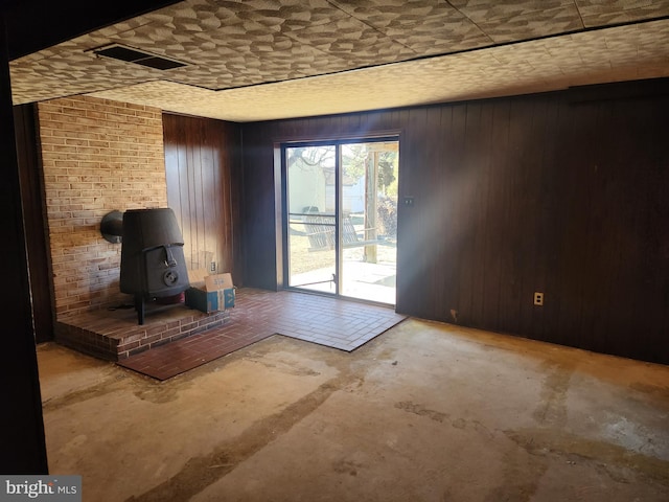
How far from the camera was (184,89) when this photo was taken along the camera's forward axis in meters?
3.66

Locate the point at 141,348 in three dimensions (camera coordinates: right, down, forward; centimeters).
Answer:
(-171, 87, 375)

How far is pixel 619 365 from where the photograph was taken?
353 centimetres

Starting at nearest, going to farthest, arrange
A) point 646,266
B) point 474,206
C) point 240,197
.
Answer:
point 646,266
point 474,206
point 240,197

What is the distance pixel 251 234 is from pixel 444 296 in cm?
294

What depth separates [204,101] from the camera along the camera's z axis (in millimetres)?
4297

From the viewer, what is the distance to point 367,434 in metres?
2.54

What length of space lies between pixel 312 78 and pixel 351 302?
2957 mm

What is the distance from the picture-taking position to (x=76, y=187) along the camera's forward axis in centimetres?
406

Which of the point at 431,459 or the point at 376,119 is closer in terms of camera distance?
the point at 431,459

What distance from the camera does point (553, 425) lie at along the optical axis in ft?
8.66

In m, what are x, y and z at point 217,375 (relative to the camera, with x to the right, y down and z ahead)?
(-0.91, 0.98, 3.32)

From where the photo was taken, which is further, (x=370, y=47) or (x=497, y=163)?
(x=497, y=163)

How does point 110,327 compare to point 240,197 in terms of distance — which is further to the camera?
point 240,197

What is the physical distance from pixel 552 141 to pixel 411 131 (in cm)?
142

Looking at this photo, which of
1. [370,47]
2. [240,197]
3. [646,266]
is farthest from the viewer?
[240,197]

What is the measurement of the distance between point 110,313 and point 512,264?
4.01 m

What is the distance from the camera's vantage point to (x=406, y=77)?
3.28m

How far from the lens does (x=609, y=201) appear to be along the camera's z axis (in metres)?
3.64

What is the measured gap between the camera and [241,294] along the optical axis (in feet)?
19.0

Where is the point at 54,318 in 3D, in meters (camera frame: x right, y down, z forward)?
(-2.67, 0.64, 4.04)

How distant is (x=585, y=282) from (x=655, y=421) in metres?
1.41

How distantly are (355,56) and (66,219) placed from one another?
10.6ft
